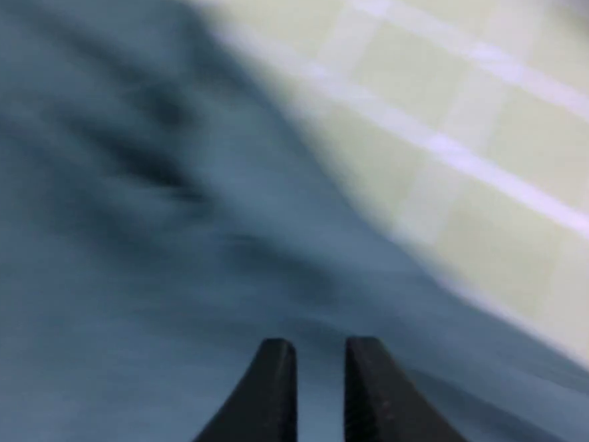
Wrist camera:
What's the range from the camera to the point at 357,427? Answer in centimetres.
10

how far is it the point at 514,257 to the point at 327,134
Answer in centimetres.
7

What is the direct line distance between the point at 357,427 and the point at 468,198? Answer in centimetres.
10

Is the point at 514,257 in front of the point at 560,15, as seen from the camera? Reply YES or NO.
YES

